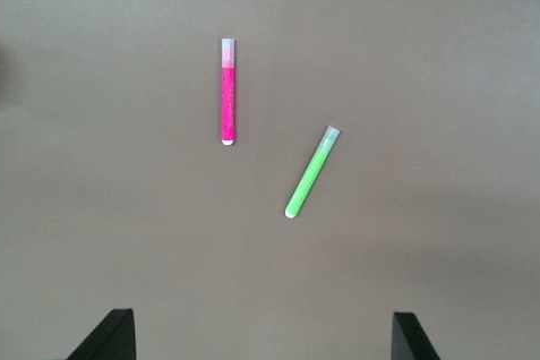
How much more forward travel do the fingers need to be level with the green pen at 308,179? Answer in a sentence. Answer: Projected onto the approach axis, the distance from the fingertips to the green pen at 308,179 comes to 0.408 metres.
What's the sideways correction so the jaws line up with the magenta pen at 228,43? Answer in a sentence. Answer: To be in line with the magenta pen at 228,43, the fingertips should slide 0.070 metres left.
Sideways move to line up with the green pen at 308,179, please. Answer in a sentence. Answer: To line the gripper up with the green pen at 308,179, it needs to move 0.029 metres right.
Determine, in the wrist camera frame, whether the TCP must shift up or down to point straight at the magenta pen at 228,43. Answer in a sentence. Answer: Aiming the end effector at the magenta pen at 228,43 requires, in the camera image, a move up.
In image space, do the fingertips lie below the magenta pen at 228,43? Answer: Yes.
